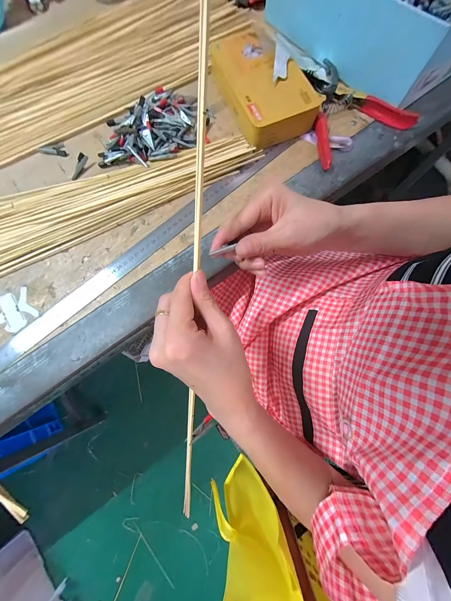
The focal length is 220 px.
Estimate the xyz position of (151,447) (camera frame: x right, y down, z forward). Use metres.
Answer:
(-0.295, 0.593, 0.871)

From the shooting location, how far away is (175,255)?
31.0 centimetres

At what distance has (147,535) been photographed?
75.8cm

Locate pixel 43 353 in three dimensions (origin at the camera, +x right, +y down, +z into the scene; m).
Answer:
(-0.233, 0.070, 0.280)

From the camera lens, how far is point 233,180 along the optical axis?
334 mm

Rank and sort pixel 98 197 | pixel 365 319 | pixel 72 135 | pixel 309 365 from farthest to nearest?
pixel 72 135 → pixel 98 197 → pixel 309 365 → pixel 365 319

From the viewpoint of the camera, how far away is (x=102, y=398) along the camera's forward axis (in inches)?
35.36

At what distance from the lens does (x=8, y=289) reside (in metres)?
0.305

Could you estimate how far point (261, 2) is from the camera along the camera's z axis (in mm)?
406

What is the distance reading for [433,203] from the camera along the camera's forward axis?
263 mm

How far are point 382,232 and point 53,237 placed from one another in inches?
16.97

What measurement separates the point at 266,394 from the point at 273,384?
0.97 inches

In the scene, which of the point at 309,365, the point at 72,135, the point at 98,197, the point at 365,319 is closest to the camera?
the point at 365,319

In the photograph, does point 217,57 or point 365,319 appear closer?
point 365,319

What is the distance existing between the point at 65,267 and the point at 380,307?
39.7cm

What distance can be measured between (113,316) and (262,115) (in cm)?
34.3

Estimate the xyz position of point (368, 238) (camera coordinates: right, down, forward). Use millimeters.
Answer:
(162, -69, 252)

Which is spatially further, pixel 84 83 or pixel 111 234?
pixel 84 83

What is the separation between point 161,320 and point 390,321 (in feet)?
0.682

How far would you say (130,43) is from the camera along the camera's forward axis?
38.3cm

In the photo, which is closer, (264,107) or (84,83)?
(264,107)

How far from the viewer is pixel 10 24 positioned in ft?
1.425

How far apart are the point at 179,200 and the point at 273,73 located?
22.1cm
